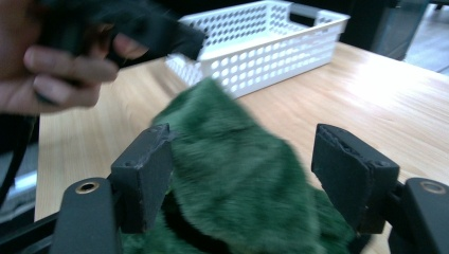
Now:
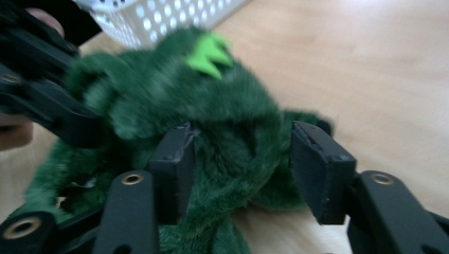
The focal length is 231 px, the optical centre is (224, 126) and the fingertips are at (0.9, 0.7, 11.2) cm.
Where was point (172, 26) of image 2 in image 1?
[232, 81]
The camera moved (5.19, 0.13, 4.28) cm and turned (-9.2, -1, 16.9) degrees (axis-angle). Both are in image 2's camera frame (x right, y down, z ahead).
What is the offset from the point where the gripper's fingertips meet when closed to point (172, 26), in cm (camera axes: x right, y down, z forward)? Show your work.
Same point in image 1: (232, 81)
Lens distortion: small
Without the rotation = (232, 81) rotated by (9.2, 1, -16.9) degrees = (217, 40)
Shift in x = 217 - 172 = 45 px
Pixels from centre = 217 - 224 = -7 px
Depth = (focal length · move right - pixels from centre · move ahead) / shift = (231 · 5.19 - (-7) · 4.28) / 45 = (1198.89 - (-29.96)) / 45 = 1228.85 / 45 = 27.3 cm
Right of the camera = (x - centre x) · depth / focal length = (172 - 224) · 27.3 / 231 = -6.1 cm
Down from the camera = (y - centre y) · depth / focal length = (26 - 126) · 27.3 / 231 = -11.8 cm
From the fingertips = (right, down, depth) - fingertips = (-6.1, -11.8, 27.3) - (0.9, 0.7, 11.2) = (-7.0, -12.5, 16.1) cm
Between the fingers? no
